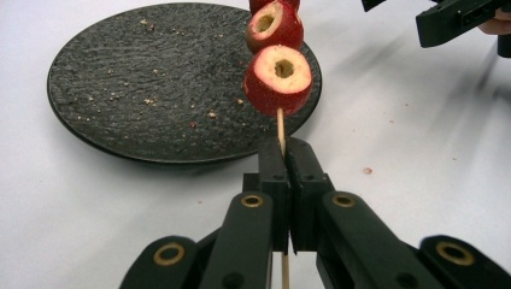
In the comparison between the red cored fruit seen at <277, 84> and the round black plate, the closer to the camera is the red cored fruit.
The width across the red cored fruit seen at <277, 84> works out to 2.5cm.
